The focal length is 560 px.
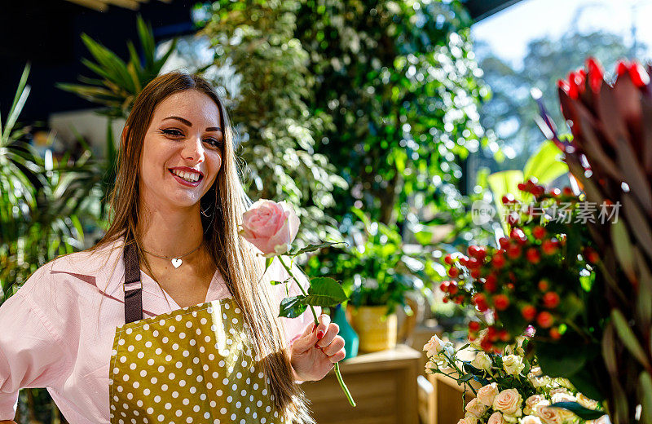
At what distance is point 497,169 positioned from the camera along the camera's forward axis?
3516 mm

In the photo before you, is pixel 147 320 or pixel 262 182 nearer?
pixel 147 320

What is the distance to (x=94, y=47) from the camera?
8.09 feet

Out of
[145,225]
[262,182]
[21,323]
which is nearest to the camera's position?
[21,323]

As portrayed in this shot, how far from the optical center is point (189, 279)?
138 cm

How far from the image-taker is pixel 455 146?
315 cm

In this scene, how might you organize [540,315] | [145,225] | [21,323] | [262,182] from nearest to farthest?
1. [540,315]
2. [21,323]
3. [145,225]
4. [262,182]

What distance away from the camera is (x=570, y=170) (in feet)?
2.14

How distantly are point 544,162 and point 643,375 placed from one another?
7.33 feet

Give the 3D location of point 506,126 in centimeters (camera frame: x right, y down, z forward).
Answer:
(108, -51, 331)

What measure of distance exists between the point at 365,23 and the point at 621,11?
1.28 m

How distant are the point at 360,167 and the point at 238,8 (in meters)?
1.09

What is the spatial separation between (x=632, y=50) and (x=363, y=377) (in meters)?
1.94

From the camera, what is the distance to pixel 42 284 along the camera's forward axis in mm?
1229

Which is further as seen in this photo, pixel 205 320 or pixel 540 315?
pixel 205 320

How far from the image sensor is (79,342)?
1220 millimetres

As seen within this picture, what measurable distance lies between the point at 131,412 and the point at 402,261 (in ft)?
5.80

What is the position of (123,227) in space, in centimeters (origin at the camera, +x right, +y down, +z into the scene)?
(-51, 4, 139)

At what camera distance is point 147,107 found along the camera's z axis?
53.7 inches

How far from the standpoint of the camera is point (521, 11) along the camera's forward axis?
3.11m

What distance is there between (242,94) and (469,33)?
145 cm

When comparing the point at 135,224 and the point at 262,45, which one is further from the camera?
the point at 262,45

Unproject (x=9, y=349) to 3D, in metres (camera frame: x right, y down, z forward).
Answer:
(-0.65, 0.28, 1.14)
